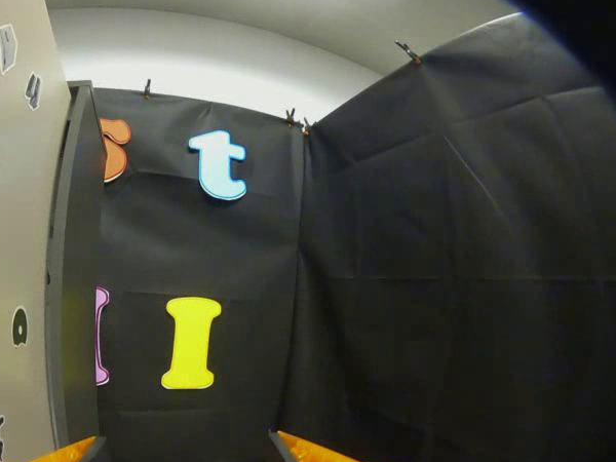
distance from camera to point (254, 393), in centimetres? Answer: 92.8 centimetres
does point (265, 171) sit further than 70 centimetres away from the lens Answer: yes
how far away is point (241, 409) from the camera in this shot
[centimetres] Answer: 89.3 centimetres
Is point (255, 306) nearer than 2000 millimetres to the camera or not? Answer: yes
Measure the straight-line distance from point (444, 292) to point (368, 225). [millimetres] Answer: 307 millimetres
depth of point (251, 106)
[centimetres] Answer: 115.8 centimetres
